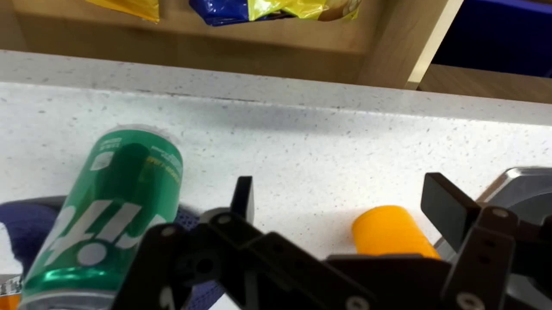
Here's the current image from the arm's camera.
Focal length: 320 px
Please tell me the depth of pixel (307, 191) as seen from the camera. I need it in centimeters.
27.0
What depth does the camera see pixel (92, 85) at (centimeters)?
17.9
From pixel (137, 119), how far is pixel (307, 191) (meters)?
0.144
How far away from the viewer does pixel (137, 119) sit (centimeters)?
19.4
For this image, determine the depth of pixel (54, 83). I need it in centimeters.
17.5
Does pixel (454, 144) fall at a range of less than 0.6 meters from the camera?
Yes.
